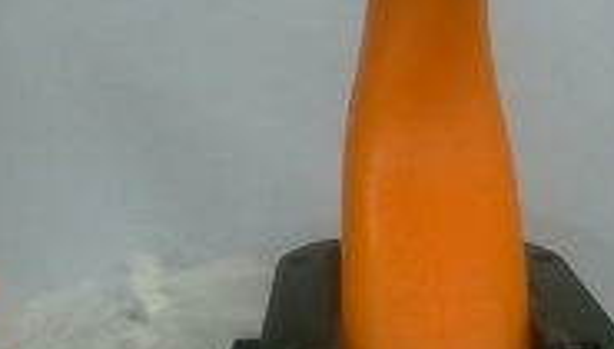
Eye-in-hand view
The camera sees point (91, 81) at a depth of 0.245 m.
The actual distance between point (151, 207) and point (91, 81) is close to 0.059 m.
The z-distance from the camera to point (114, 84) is 0.242 m.
